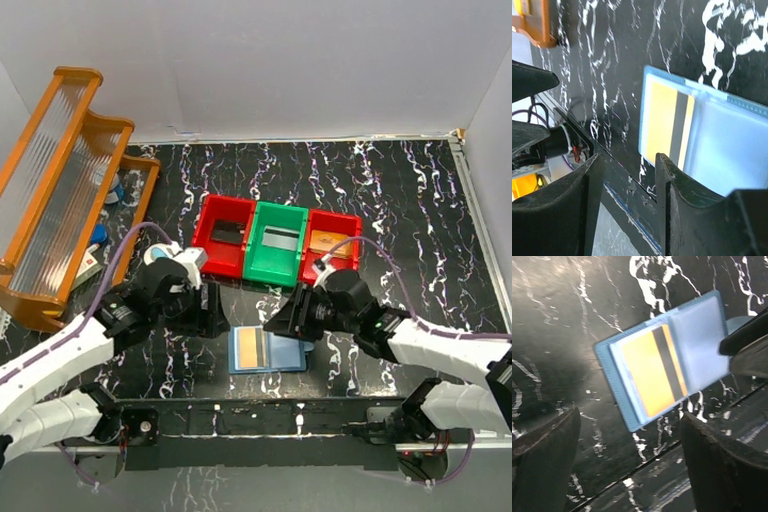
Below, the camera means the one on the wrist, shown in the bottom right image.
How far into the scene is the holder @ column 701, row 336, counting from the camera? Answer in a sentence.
Relative to the camera, the holder @ column 701, row 336 sits at a depth of 257 mm.

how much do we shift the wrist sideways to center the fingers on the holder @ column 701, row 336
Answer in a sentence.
Compared with the fingertips, the holder @ column 701, row 336 sits off to the side by 79 mm to the right.

